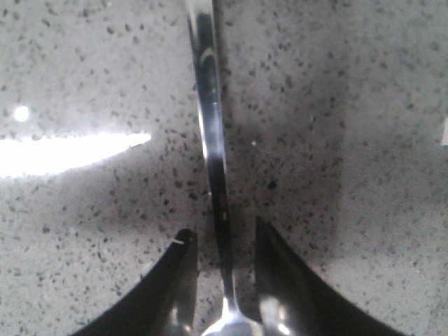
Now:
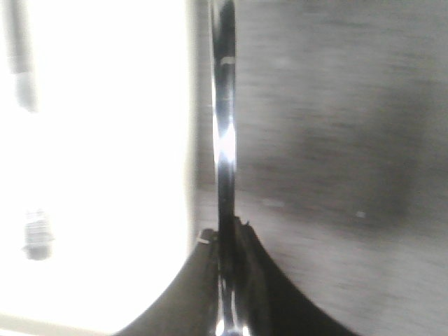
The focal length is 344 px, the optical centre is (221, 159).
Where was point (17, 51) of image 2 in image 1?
out of view
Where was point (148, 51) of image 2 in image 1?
out of view
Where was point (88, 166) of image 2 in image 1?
out of view
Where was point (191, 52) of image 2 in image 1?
out of view
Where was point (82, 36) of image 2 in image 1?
out of view
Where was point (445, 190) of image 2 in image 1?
[182, 174]
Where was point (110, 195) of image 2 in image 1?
out of view
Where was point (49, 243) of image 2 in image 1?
out of view
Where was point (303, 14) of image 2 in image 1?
out of view
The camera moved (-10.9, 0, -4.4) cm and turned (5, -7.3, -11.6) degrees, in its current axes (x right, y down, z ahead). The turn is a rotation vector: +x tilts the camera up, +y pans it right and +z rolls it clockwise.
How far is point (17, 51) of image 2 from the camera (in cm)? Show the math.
Same point in image 1: out of view, so can't triangulate
Estimated depth ≈ 16.8 cm
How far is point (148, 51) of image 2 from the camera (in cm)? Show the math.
Same point in image 1: out of view, so can't triangulate
Estimated depth ≈ 16.3 cm
